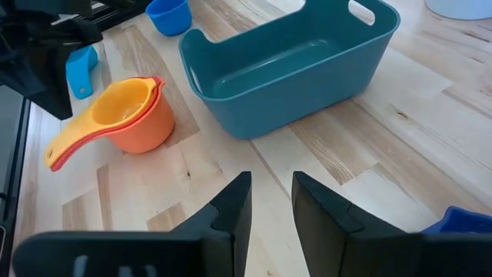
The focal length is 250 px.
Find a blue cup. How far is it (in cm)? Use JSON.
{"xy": [167, 12], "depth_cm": 42.3}
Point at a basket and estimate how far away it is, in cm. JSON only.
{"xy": [324, 39], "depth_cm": 34.2}
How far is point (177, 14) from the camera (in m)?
0.432
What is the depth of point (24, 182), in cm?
31.0
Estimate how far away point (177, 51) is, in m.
0.420
